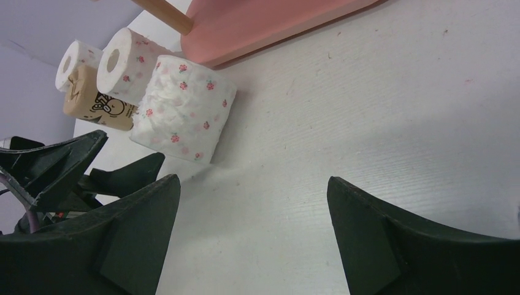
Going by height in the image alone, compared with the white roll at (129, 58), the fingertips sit lower.
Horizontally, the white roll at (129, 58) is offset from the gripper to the left.
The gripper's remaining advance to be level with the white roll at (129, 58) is 262 mm.
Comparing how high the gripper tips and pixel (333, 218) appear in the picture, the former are higher.
